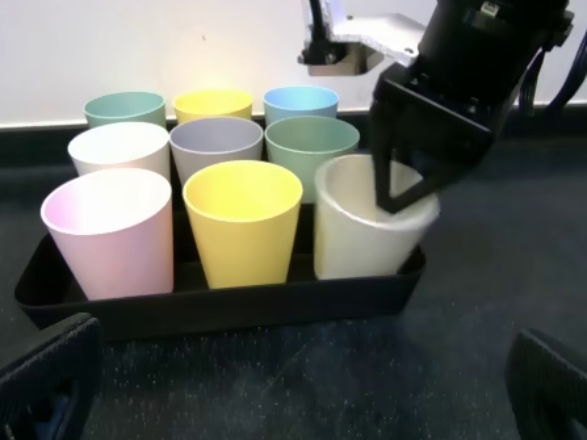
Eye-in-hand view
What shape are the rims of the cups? Round
How far back from the lens is the black tray at (226, 308)? Use cm. 26.9 cm
Estimate the camera's range to the white cup at (356, 237). Use cm. 26.3 cm
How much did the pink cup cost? The photo doesn't show what the pink cup cost, so I can't tell.
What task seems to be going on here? A robot arm seems to be placing a cup into a tray or picking one up from it.
